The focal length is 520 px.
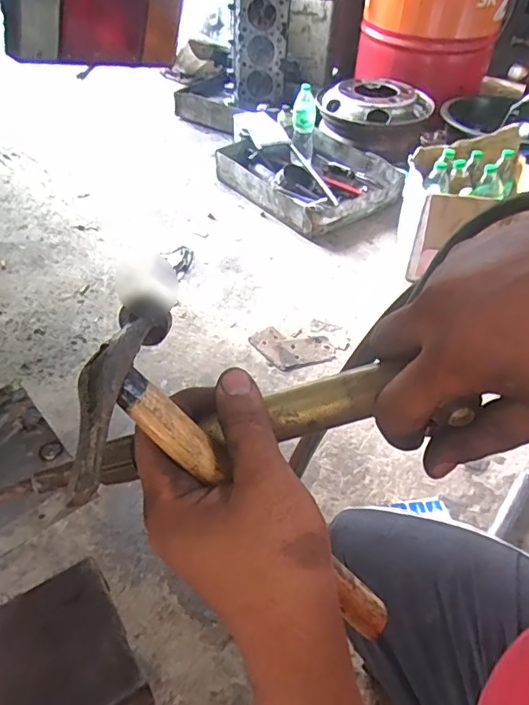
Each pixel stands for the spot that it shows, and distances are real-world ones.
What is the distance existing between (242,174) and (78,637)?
1417 millimetres

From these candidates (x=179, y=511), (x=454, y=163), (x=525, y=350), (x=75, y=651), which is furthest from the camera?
(x=454, y=163)

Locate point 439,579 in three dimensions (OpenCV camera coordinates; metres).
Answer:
(0.189, 0.246, 0.565)

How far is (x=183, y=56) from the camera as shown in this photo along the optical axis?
212.1cm

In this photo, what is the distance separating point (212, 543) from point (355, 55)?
80.95 inches

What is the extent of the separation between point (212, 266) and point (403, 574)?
0.990m

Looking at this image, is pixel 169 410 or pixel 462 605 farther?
pixel 462 605

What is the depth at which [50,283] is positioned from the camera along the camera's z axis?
1.336m

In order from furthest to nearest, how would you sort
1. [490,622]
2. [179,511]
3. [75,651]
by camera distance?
1. [490,622]
2. [75,651]
3. [179,511]

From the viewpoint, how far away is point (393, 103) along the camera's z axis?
161.4 centimetres

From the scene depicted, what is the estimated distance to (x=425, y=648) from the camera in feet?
1.766

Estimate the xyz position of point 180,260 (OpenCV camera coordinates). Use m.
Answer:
(-0.226, -0.245, 1.389)

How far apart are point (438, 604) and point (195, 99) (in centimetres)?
178.4

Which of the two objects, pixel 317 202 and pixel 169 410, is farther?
pixel 317 202

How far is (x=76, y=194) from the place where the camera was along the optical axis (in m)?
1.628

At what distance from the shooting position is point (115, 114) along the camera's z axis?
1.989 metres

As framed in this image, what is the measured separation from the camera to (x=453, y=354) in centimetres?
22.1

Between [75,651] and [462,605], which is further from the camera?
[462,605]

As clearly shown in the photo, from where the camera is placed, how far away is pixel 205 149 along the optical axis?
5.973 ft

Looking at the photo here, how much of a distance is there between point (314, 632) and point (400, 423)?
3.95 inches

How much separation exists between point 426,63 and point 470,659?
6.218 ft

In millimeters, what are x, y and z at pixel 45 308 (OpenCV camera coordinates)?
(-540, -108, 1278)

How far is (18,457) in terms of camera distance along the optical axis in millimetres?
425
